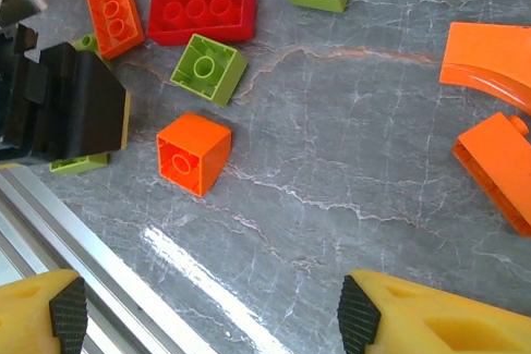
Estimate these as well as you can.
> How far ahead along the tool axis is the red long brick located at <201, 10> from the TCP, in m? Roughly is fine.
0.20 m
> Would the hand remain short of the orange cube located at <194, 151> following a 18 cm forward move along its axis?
nope
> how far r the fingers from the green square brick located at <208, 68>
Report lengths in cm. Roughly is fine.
17 cm
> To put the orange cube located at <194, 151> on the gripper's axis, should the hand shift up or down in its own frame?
down
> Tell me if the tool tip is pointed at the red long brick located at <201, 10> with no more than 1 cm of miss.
nope
